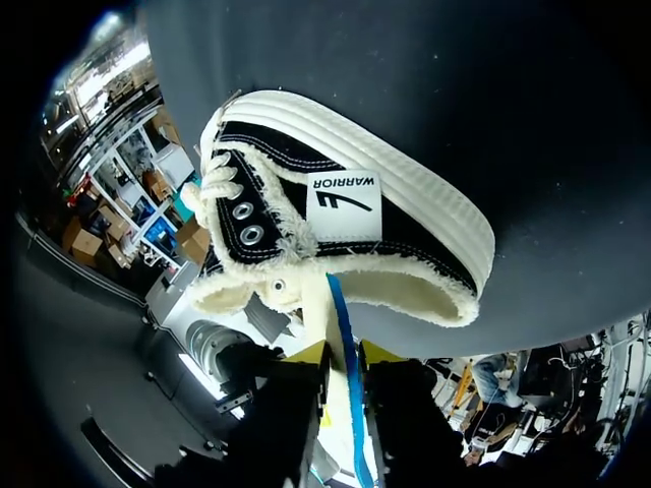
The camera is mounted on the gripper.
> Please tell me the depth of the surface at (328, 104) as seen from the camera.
106 mm
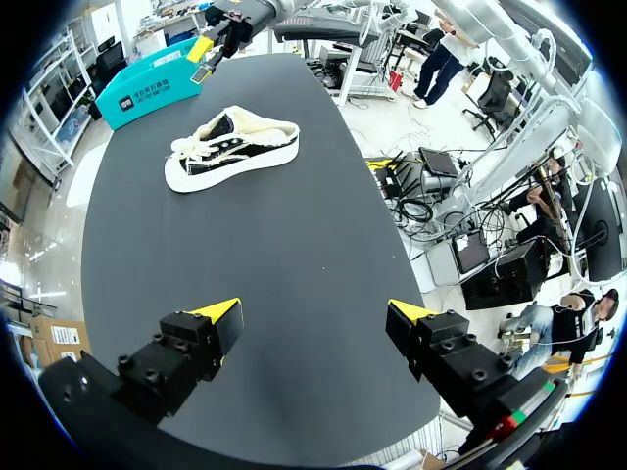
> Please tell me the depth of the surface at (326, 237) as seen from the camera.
330 mm
